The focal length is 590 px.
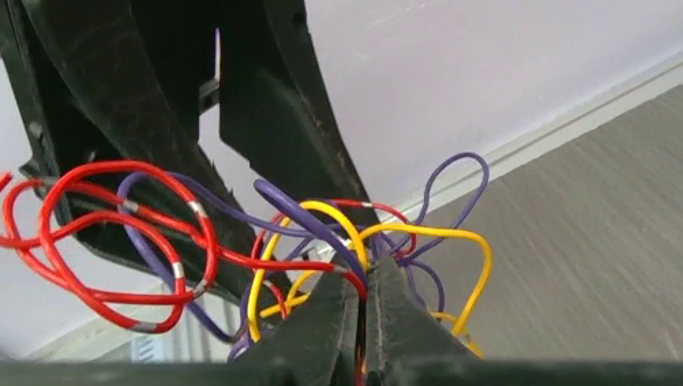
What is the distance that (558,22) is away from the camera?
2.092 ft

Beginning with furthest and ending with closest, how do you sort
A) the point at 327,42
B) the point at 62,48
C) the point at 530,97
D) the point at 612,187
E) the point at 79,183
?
the point at 530,97, the point at 327,42, the point at 612,187, the point at 79,183, the point at 62,48

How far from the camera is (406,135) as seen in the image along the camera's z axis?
66.7 centimetres

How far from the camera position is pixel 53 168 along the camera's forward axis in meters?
0.174

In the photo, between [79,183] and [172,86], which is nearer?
[79,183]

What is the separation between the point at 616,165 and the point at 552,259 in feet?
0.419

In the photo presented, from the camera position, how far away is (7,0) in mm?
140

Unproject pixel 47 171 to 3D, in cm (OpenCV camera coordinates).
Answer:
(-8.7, -0.6, 17.9)

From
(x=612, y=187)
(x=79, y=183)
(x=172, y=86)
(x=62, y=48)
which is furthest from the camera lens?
(x=612, y=187)

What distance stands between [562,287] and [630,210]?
0.331 feet

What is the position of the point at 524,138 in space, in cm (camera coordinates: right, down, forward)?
(21.4, -6.4, 67.9)

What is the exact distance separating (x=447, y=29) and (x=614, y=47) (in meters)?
0.220

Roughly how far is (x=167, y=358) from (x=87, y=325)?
0.446 feet

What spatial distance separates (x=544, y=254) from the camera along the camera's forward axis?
51.8 centimetres

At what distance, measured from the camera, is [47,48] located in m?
0.136

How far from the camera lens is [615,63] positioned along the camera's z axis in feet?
2.259

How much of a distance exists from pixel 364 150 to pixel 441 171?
0.106 meters

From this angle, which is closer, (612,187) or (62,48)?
(62,48)

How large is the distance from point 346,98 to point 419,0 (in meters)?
0.123

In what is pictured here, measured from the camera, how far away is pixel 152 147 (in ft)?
0.516

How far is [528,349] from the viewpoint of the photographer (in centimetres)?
46.1

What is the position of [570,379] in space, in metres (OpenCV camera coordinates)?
(0.013, 0.011, 0.033)

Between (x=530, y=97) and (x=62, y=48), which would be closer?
(x=62, y=48)
